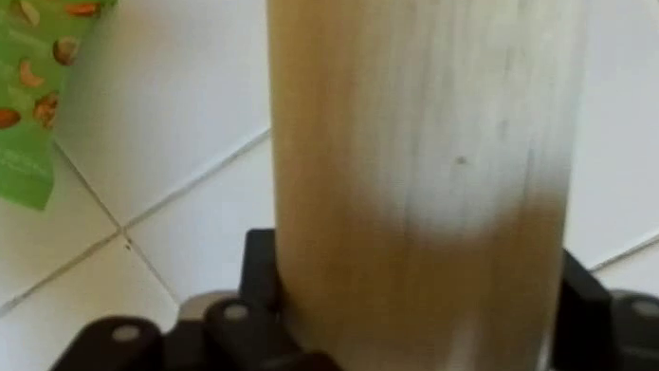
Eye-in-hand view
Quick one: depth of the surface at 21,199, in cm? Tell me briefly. Along the camera's viewing axis, the surface at 21,199 is 25.9 cm out.
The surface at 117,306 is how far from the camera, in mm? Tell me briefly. In this image, the depth of the surface at 117,306 is roughly 303 mm.
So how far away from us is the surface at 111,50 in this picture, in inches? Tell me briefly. The distance from the camera to the surface at 111,50 is 10.4 in.
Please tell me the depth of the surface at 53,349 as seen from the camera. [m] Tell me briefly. The z-distance from the camera to the surface at 53,349 is 0.315 m.
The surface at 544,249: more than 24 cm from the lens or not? no
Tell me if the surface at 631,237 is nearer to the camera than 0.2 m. no
